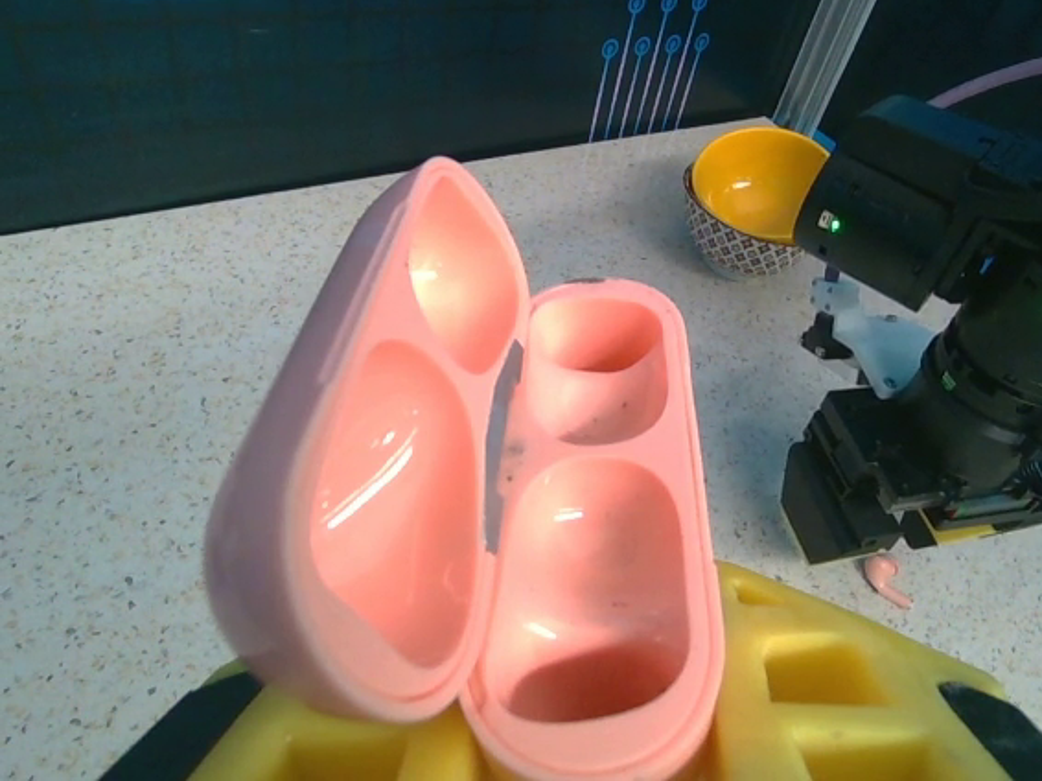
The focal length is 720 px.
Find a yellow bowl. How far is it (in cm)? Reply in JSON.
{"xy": [755, 174], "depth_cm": 56.9}
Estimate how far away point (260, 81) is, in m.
0.47
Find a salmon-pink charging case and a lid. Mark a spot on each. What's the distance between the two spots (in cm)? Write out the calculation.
Salmon-pink charging case: pixel (461, 509), depth ≈ 6.6 cm
Lid: pixel (350, 560), depth ≈ 5.6 cm
Difference across the image ≈ 0.7 cm
Depth difference = 6.6 − 5.6 = 1.0 cm
Straight-line distance = √(difference across the image² + depth difference²) = √(0.7² + 1.0²) = 1.2 cm
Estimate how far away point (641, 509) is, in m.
0.07
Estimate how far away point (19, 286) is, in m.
0.42
